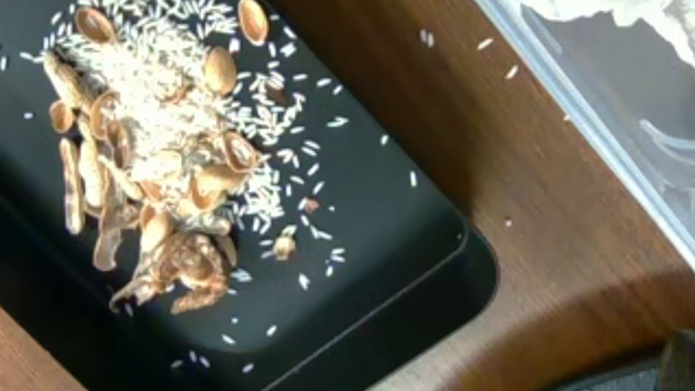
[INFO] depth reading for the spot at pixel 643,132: 29.6cm.
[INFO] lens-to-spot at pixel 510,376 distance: 35.5cm.
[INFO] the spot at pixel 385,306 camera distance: 34.2cm.
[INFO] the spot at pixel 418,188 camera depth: 32.2cm.
